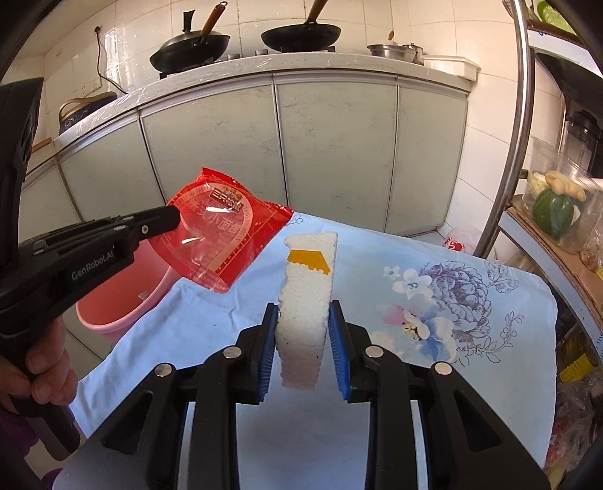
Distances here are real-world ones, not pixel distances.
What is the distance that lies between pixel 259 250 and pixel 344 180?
65.2 centimetres

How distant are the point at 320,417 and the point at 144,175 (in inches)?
29.28

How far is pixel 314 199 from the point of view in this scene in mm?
781

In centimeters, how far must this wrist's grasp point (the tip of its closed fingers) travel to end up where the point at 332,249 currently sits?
4.3

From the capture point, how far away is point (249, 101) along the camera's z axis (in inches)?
20.89

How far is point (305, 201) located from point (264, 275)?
0.53 meters

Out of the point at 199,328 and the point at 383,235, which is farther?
the point at 383,235

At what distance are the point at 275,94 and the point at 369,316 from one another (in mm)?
598

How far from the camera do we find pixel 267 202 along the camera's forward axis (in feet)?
0.63

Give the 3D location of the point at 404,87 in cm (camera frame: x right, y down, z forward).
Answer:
(33.8, -53.2, 57.4)

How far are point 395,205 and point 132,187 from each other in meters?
0.97

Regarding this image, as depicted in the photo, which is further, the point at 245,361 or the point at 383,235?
the point at 383,235

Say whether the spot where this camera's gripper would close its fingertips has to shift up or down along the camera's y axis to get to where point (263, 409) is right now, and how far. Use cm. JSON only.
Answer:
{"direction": "down", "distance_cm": 10.6}

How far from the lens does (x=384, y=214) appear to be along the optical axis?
0.90 m

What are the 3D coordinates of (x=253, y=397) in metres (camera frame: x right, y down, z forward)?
(-0.016, 0.050, 0.065)

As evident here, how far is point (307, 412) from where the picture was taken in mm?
166

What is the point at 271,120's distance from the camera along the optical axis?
0.58 metres

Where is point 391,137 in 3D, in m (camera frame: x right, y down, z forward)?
(0.307, -0.382, 0.687)

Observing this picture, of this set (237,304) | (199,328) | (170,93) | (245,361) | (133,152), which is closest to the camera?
(245,361)

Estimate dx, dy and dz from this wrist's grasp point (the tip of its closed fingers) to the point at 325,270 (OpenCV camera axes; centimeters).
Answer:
(1.2, -2.4, 0.4)

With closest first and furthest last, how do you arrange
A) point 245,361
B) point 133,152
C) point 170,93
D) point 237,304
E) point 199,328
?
point 245,361 < point 199,328 < point 237,304 < point 170,93 < point 133,152

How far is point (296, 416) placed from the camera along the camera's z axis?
0.535 ft

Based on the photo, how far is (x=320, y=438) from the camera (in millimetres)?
146

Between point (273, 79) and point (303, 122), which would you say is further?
point (303, 122)

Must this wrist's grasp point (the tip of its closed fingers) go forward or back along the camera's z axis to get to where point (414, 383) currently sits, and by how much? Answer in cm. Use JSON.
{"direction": "back", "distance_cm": 6.5}

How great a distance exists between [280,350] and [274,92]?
641 millimetres

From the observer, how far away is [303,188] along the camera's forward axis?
2.442ft
